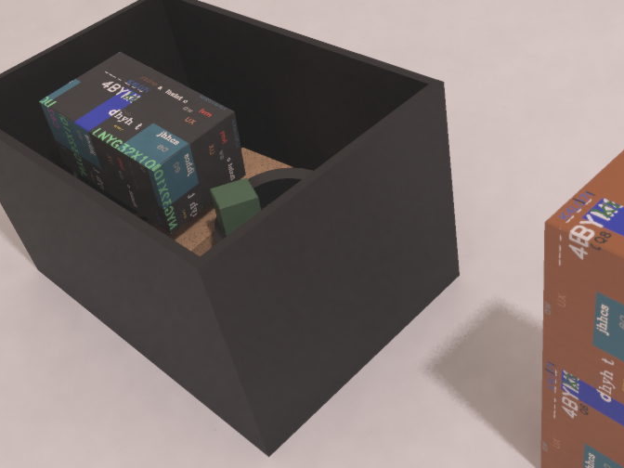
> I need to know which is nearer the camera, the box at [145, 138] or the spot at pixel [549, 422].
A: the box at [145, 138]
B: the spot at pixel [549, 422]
B
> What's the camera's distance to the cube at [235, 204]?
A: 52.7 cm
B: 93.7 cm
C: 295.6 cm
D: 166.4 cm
A
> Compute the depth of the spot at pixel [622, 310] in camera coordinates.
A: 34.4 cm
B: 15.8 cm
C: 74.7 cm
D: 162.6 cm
A
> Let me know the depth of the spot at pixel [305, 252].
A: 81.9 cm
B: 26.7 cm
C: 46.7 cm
C
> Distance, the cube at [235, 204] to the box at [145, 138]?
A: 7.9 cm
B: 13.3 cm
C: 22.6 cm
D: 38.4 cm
A
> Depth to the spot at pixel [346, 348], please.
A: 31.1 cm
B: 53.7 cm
B
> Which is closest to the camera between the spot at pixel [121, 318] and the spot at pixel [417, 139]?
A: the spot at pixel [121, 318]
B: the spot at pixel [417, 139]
B
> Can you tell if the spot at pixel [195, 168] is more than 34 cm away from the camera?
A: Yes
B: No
A
